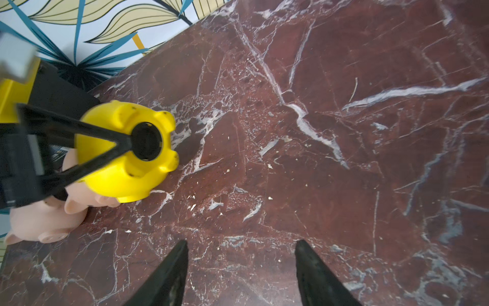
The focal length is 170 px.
left or right the pink piggy bank located at column 41, row 222	Left.
